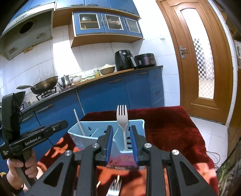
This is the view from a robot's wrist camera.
Prompt: What distance separates the grey fork seen at [123, 121] from the camera in cm? Round it.
Response: Maybe 20cm.

Prompt: Depth to the surface at [46, 64], please. [cm] Round it.
Response: Roughly 77cm.

Prompt: i need the depth for the surface at [162, 37]
[cm] Round it.
Response: I'd say 99cm.

